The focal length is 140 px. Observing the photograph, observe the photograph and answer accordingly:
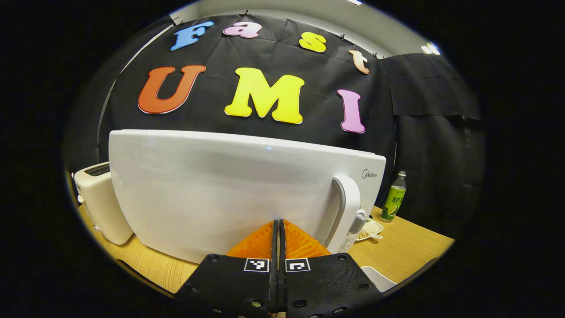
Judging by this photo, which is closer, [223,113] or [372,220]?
[372,220]

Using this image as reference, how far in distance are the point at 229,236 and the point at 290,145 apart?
0.132 meters

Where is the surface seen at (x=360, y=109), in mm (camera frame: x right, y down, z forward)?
(441, -326, 649)

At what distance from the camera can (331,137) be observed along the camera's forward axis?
1.997 feet

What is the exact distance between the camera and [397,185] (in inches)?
12.92

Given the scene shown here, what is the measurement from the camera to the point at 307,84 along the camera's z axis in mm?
577

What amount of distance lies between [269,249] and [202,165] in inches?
3.83

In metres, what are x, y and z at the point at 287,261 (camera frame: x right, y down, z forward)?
(0.004, 0.068, 0.065)

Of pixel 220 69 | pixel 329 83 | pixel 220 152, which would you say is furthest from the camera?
pixel 329 83

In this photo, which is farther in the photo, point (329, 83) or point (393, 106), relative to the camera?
point (393, 106)

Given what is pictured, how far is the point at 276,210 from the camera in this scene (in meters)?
0.135

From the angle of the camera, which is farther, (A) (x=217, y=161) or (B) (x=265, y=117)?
(B) (x=265, y=117)

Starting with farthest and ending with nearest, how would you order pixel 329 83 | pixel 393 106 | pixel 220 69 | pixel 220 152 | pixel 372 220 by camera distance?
1. pixel 393 106
2. pixel 329 83
3. pixel 220 69
4. pixel 372 220
5. pixel 220 152

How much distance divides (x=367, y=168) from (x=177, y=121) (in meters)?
0.604

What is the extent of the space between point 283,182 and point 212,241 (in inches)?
4.75

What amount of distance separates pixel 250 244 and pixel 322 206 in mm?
89

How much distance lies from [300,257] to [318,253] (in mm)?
14

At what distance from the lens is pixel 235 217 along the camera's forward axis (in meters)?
0.128

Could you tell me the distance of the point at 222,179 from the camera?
119 millimetres

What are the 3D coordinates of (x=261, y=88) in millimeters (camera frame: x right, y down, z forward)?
(-87, -353, 522)

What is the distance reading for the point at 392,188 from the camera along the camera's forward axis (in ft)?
1.118

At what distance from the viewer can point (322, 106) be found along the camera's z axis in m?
0.598

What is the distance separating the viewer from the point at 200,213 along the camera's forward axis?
0.120m
